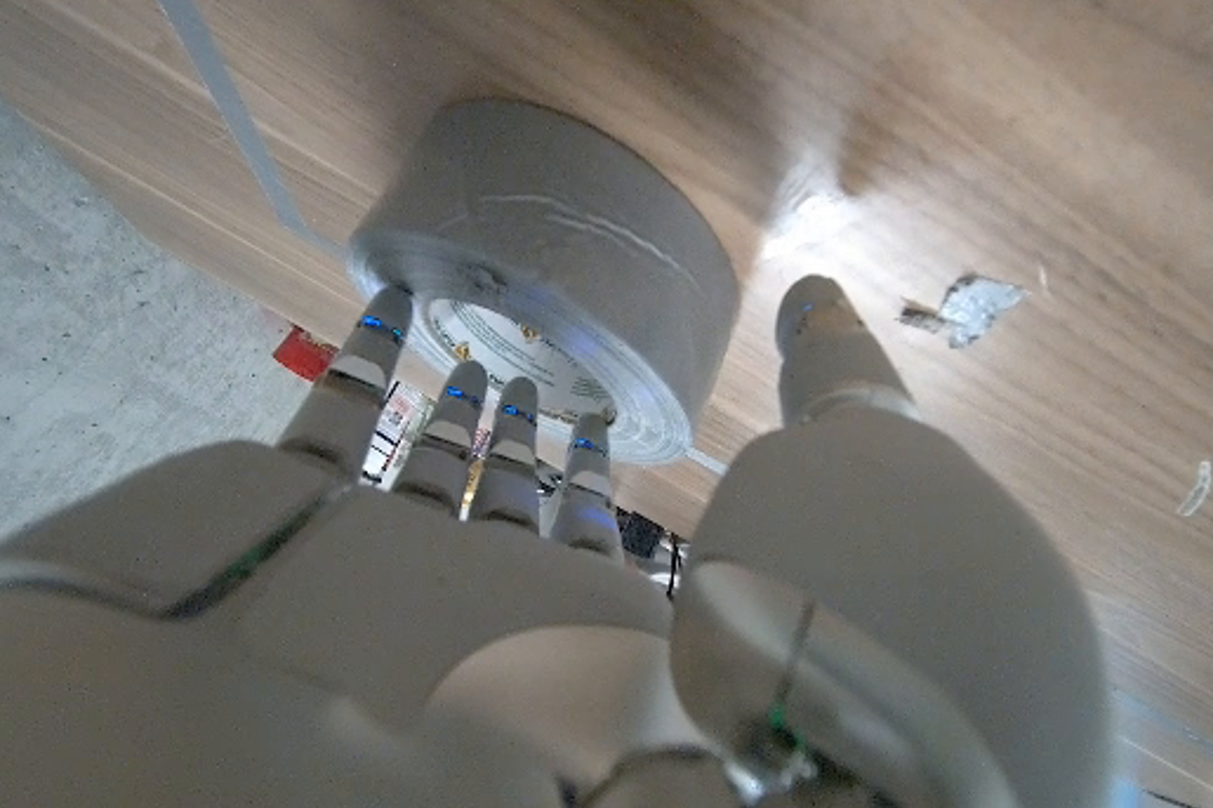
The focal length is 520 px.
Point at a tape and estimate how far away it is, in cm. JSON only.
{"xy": [559, 248], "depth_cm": 14.0}
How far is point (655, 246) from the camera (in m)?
0.15
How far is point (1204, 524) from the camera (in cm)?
18.0
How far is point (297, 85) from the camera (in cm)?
19.5
